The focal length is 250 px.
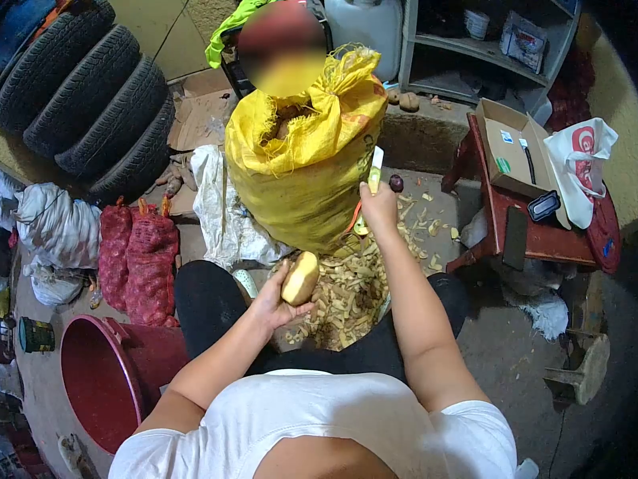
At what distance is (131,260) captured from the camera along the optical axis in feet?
2.707

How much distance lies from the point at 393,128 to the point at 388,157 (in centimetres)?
15.1

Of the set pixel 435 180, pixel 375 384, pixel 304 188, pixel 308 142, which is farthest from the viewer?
pixel 435 180

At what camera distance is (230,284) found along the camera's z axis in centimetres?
51.2

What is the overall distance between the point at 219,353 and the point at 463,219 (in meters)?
0.991

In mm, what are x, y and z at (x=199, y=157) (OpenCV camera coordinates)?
(-406, -287, 745)

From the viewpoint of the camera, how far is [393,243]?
38.8 centimetres

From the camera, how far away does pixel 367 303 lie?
0.832 metres

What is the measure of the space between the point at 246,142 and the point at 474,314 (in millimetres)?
978

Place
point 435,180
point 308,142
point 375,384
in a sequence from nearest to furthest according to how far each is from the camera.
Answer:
point 375,384
point 308,142
point 435,180

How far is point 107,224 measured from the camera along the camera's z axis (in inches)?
34.39

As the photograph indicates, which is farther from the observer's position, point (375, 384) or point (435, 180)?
point (435, 180)

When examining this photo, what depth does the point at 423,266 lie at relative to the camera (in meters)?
0.886

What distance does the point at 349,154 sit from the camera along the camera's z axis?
55.7 centimetres

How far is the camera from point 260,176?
560 millimetres

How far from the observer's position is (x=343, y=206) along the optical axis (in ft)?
2.183

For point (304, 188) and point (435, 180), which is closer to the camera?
point (304, 188)

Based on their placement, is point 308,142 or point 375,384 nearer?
point 375,384

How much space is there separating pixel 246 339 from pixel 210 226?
50.9 centimetres

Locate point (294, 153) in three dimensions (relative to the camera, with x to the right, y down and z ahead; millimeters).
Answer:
(-45, -169, 462)

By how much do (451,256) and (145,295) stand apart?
1245mm

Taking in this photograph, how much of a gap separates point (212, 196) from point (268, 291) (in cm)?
49.0

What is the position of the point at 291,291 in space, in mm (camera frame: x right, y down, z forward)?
(-44, 84, 393)
